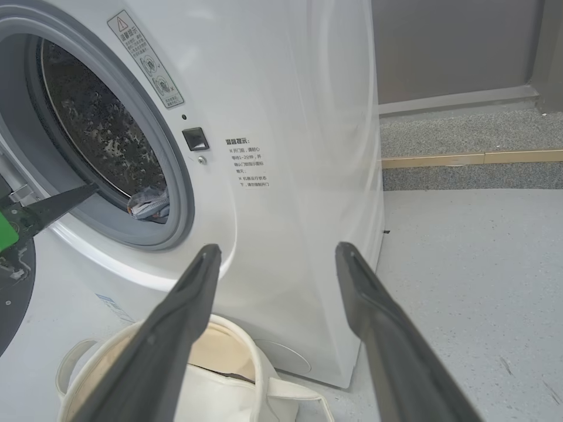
How far does the spot at pixel (56, 97) lie from the point of view of this shot, in centimeters? Leave out the unit.
44.9
please estimate depth for the spot at pixel (298, 144)
Answer in centimeters. Leave out the unit.
24.8
How far back from the lens is the spot at pixel (386, 17), in centimeters? Leave out the unit.
88.9
Depth-wise, the spot at pixel (539, 167) or the spot at pixel (199, 366): which comes first?
spot at pixel (199, 366)
What distance is the spot at pixel (483, 135) from the camera at, in centimeters? Leave out the unit.
82.6
